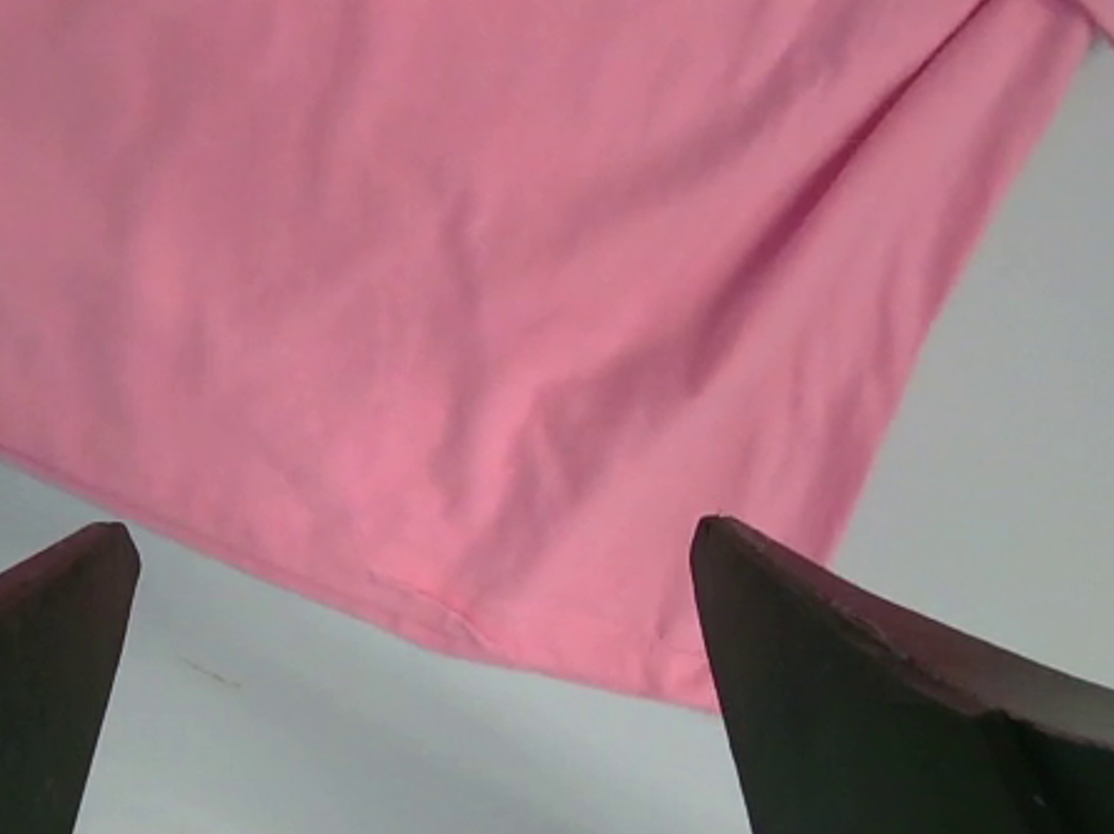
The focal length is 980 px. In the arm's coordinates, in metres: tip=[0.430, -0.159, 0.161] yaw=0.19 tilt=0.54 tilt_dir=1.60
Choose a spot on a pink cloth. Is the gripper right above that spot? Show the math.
Pink cloth: pixel (423, 208)
Spot straight below the gripper: (364, 313)
Gap right in the image ≈ 0.018 m
Gap up in the image ≈ 0.030 m
Image right, in the arm's axes = (cos(yaw), sin(yaw)) = (cos(0.19), sin(0.19)) = (0.982, 0.189)
Image up, in the arm's axes = (-sin(yaw), cos(yaw)) = (-0.189, 0.982)
Move = gap right · image right + gap up · image up = 0.018 · (0.982, 0.189) + 0.030 · (-0.189, 0.982) = (0.012, 0.033) m
New position = tip + move = (0.430, -0.159) + (0.012, 0.033) = (0.442, -0.126) m
Length of the move = √(0.012² + 0.033²) = 0.035 m
Lined up (within 0.02 m)? 0.035 ≥ 0.02, so no
